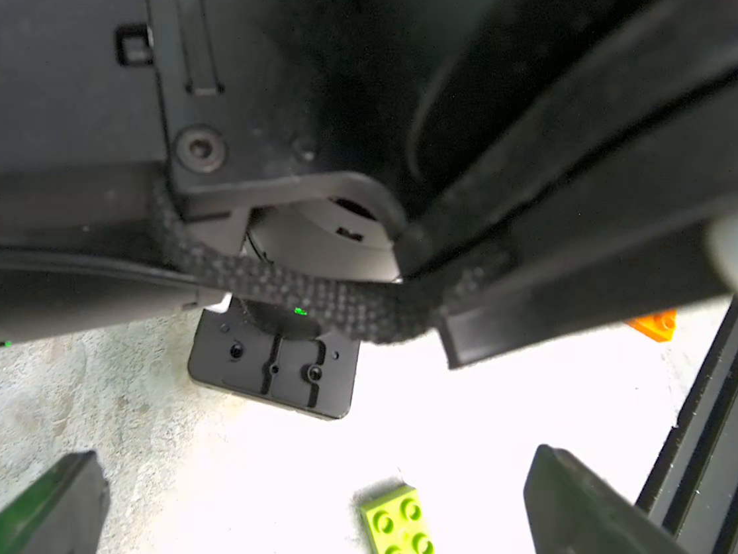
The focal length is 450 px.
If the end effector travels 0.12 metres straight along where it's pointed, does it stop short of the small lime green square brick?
no
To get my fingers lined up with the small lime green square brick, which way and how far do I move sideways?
0.047 metres right or so.
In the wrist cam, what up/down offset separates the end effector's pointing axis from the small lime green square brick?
I'd say 0.166 metres down.
